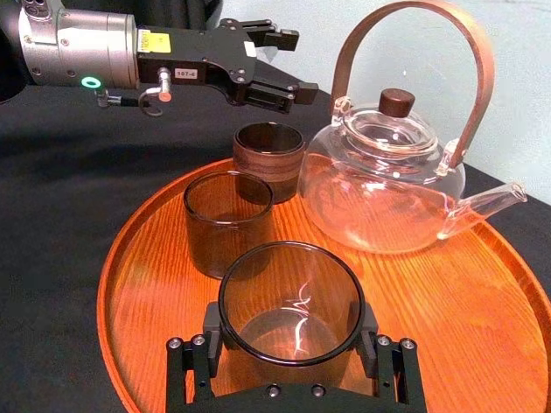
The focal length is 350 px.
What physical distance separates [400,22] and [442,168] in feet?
1.051

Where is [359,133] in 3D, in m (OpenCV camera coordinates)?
(0.068, -0.059, 0.277)

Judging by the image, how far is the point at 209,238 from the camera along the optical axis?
0.783ft

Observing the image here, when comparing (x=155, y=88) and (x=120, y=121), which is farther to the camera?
(x=120, y=121)

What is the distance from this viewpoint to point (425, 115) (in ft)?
1.610

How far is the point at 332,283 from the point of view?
18.7 cm

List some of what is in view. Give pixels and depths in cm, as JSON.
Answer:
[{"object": "brown-banded dark cup", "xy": [269, 157], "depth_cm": 30.8}]

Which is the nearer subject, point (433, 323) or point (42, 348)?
point (42, 348)

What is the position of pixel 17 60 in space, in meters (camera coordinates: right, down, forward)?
(-0.190, -0.107, 0.253)

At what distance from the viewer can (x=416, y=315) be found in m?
0.249

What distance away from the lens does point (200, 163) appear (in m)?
0.411

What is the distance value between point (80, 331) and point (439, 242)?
11.72 inches

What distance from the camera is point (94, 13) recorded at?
26.3cm

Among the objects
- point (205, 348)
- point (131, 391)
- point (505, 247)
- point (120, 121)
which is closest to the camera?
point (205, 348)

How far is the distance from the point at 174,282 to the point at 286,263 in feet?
0.358

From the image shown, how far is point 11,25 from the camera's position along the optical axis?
0.793 ft

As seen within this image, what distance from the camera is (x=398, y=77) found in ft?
1.667

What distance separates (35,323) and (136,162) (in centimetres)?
21.8
